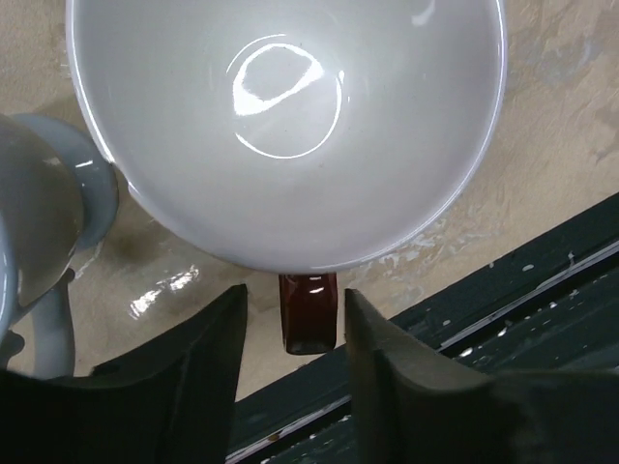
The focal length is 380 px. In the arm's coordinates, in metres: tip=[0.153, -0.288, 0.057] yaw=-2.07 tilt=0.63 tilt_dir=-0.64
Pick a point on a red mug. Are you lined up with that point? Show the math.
Red mug: pixel (309, 324)
Spot straight below the gripper: (294, 297)
Offset right in the picture: about 0.004 m
Offset up in the picture: about 0.000 m
Picture right, in the arm's axes = (cos(yaw), sin(yaw)) = (cos(-2.07), sin(-2.07)) = (-0.479, -0.878)
Picture up, in the arm's axes = (-sin(yaw), cos(yaw)) = (0.878, -0.479)
Move = offset right * picture right + offset up * picture up = 0.004 * (-0.479, -0.878) + 0.000 * (0.878, -0.479) = (-0.002, -0.004) m
New position = tip + move = (0.153, -0.288) + (-0.002, -0.004) = (0.151, -0.292) m
Distance to move = sqrt((-0.002)^2 + (-0.004)^2) = 0.004 m
Lined up (within 0.02 m)? 0.004 < 0.02, so yes
